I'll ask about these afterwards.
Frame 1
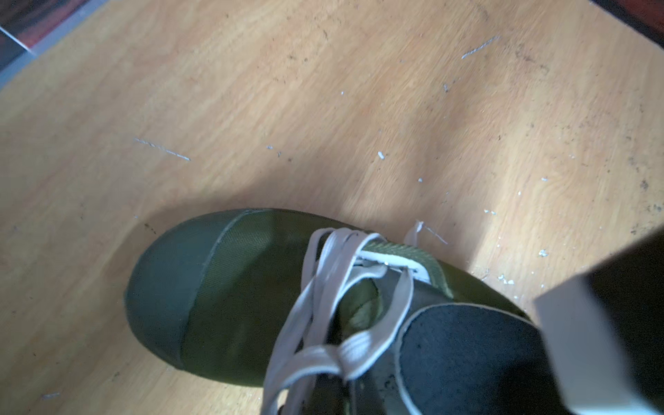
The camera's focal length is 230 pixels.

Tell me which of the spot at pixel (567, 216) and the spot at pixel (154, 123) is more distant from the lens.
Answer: The spot at pixel (567, 216).
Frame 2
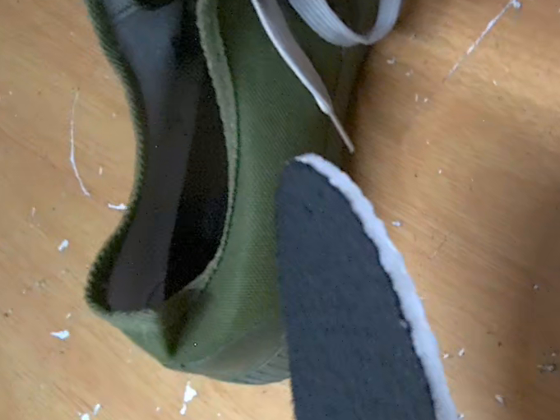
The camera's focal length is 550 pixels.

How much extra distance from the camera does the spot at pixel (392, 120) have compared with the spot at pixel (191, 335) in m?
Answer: Around 0.051 m.
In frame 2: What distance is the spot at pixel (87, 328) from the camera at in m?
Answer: Around 0.316 m.
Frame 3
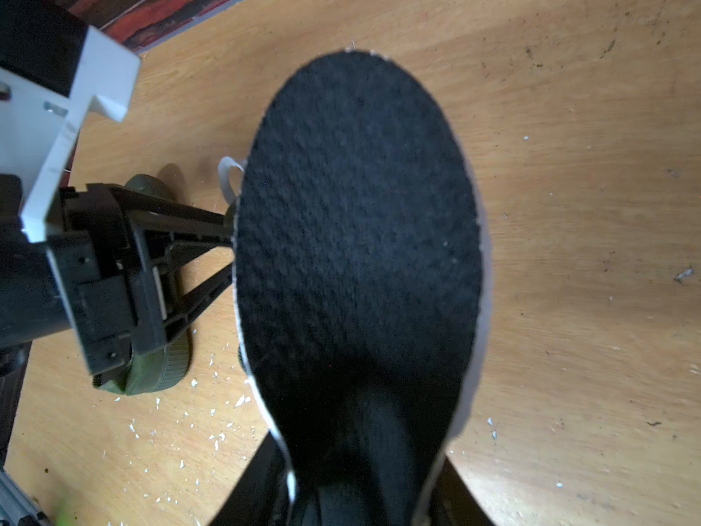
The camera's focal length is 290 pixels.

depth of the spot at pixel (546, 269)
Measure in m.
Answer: Around 0.196 m.
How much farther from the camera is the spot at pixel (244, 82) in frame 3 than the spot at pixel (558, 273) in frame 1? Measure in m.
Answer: 0.138 m.
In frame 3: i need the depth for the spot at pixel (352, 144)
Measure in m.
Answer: Around 0.062 m.
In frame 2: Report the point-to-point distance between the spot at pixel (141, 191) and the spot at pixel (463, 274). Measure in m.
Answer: Around 0.122 m.
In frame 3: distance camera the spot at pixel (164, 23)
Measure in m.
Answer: Around 0.477 m.
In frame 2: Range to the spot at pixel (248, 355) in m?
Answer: Around 0.209 m.
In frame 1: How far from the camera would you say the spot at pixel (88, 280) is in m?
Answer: Around 0.175 m.
